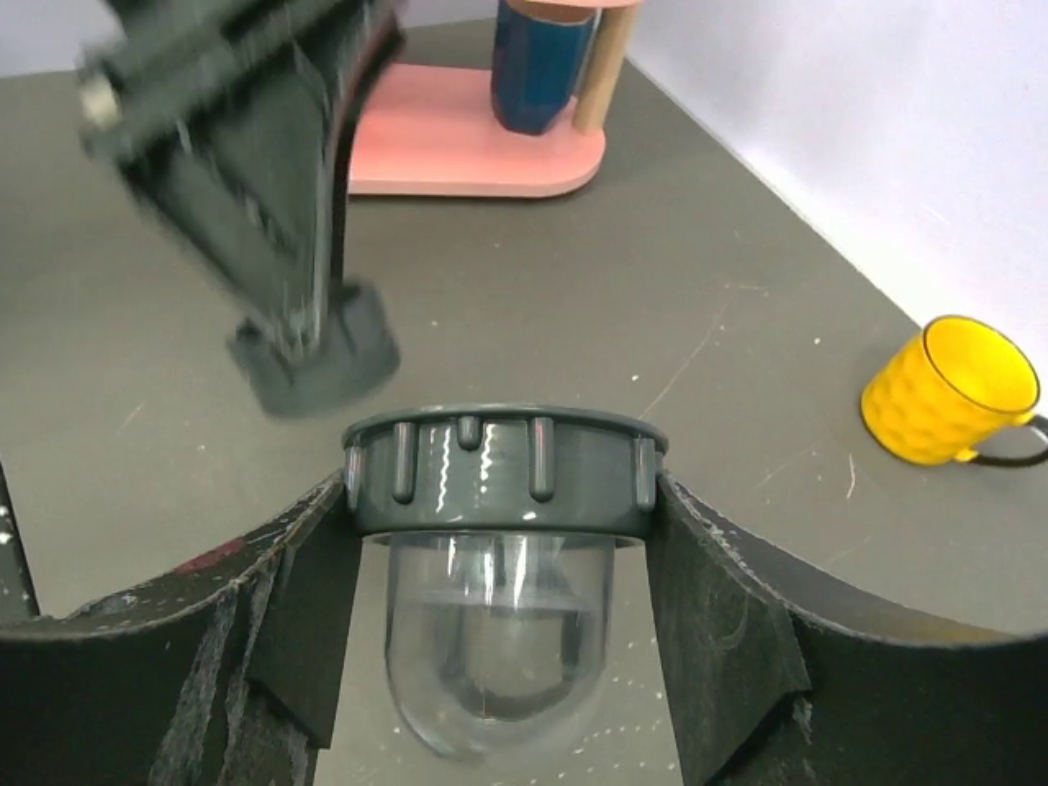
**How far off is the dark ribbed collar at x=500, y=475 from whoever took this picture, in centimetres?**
about 10.9 cm

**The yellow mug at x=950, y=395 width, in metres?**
about 0.117 m

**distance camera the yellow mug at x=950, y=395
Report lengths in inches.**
about 17.4 in

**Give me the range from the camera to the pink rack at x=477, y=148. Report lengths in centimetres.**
about 58.4 cm

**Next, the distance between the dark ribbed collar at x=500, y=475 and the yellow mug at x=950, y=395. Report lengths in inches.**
about 17.7 in

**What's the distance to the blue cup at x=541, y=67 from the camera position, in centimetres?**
about 54.4 cm

